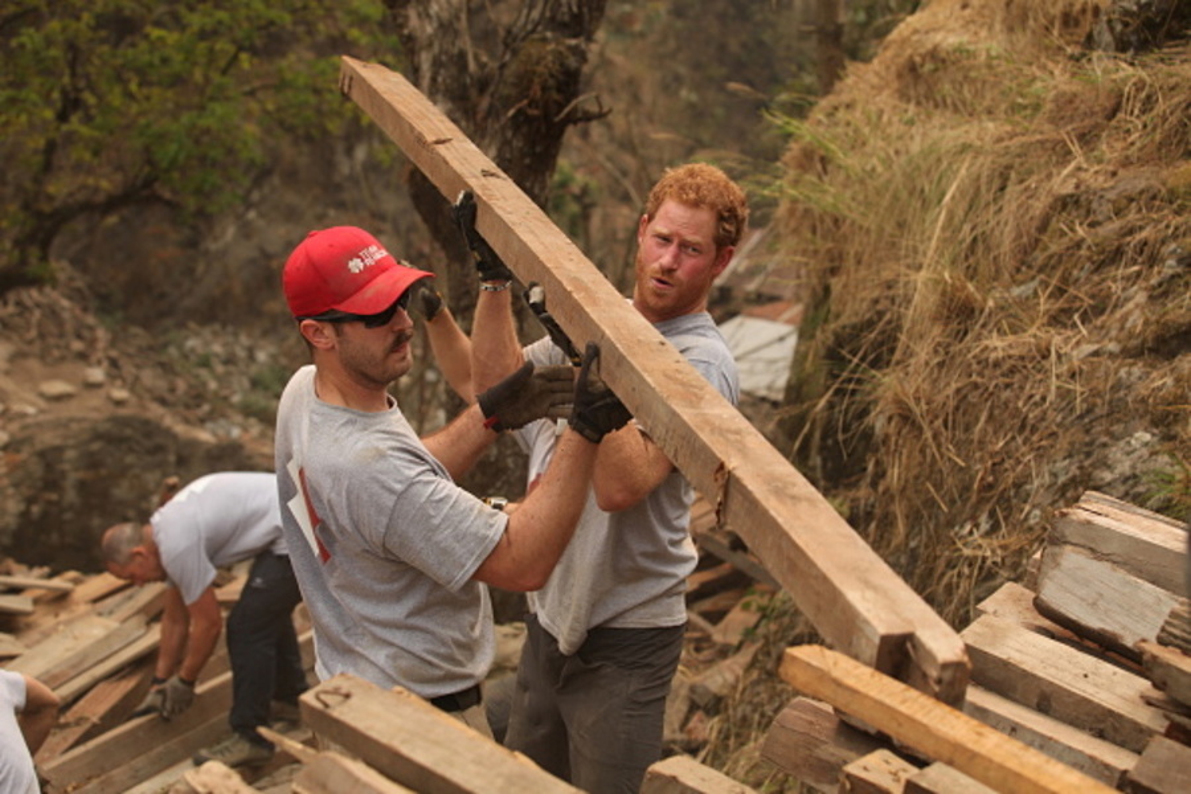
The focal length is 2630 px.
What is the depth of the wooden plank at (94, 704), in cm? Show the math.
Edge pixels: (37, 761), (147, 659)
Real size ≈ 34.3 cm
Size in the image = √((147 − 37)² + (761 − 659)²) = 150 px
Distance = focal length × real size ÷ size in the image = 2630 × 34.3 ÷ 150 = 601.4 cm
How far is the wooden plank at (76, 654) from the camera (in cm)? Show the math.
Edge pixels: (5, 668), (145, 619)
Real size ≈ 35.0 cm
Size in the image = √((145 − 5)² + (668 − 619)²) = 148 px
Distance = focal length × real size ÷ size in the image = 2630 × 35.0 ÷ 148 = 622.0 cm
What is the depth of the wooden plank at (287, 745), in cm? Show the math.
Edge pixels: (256, 729), (314, 756)
Real size ≈ 8.5 cm
Size in the image = √((314 − 256)² + (756 − 729)²) = 64 px
Distance = focal length × real size ÷ size in the image = 2630 × 8.5 ÷ 64 = 349.3 cm
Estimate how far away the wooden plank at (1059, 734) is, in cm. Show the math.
Edge pixels: (964, 702), (1129, 772)
Real size ≈ 24.5 cm
Size in the image = √((1129 − 964)² + (772 − 702)²) = 179 px
Distance = focal length × real size ÷ size in the image = 2630 × 24.5 ÷ 179 = 360.0 cm
